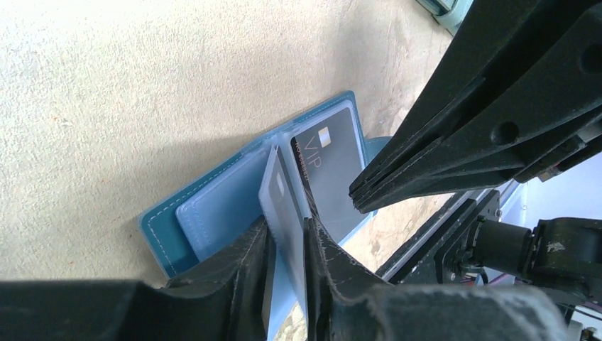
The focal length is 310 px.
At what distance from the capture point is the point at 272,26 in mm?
166

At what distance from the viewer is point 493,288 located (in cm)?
3.3

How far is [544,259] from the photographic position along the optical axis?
331mm

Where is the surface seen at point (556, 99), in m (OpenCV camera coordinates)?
(0.077, -0.022, 0.093)

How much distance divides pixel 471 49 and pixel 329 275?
9.5 cm

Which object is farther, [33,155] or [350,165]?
[350,165]

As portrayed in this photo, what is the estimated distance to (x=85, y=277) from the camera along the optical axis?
123 millimetres

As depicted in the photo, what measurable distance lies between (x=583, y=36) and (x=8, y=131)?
0.586 feet

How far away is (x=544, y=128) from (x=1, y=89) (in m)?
0.177

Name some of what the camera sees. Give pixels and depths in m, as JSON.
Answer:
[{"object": "black VIP card", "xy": [329, 167], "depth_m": 0.196}, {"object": "card holder", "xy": [213, 214], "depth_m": 0.134}]

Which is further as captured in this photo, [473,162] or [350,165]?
[350,165]

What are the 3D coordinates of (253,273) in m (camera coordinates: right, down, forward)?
(-0.013, 0.026, 0.079)

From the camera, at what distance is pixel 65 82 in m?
0.110

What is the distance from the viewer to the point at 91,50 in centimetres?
11.4

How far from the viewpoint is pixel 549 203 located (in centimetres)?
60.3

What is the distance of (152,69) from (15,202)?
0.069 m

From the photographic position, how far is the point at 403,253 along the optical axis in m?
0.314
